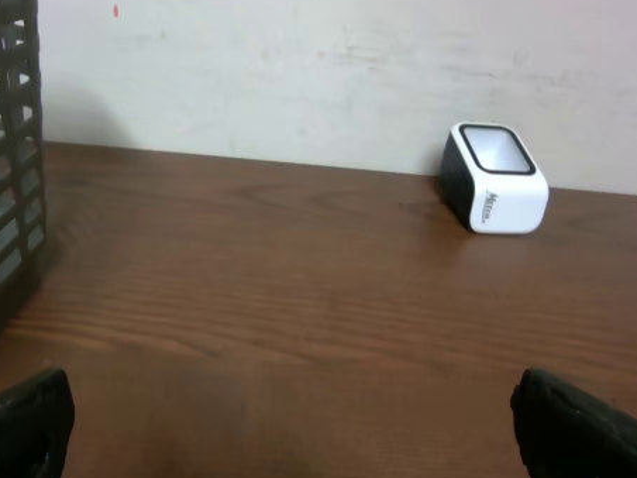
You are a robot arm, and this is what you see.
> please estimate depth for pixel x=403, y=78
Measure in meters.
0.559 meters
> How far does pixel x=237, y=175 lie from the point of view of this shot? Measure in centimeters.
56.4 centimeters
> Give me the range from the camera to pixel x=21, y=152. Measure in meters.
0.276 meters
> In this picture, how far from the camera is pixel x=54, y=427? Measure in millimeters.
88 millimeters
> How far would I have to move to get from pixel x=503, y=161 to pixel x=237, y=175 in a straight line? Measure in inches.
12.1 inches
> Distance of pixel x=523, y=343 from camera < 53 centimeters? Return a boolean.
true
